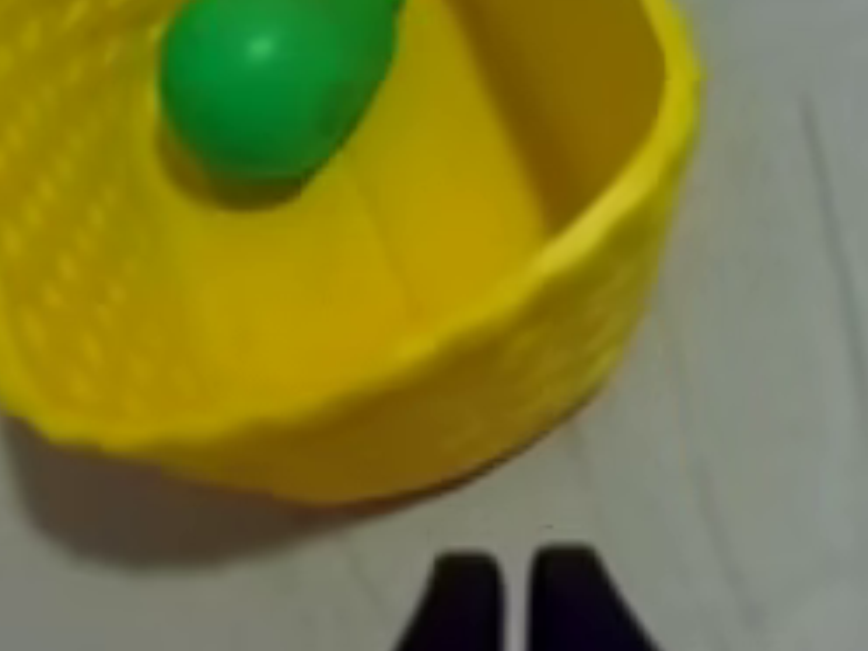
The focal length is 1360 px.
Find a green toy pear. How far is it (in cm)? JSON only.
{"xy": [274, 68], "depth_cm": 42.8}
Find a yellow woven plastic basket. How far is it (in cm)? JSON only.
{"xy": [442, 351], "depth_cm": 30.5}
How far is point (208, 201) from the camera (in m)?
0.470
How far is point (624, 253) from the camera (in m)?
0.329
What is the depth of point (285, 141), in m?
0.439
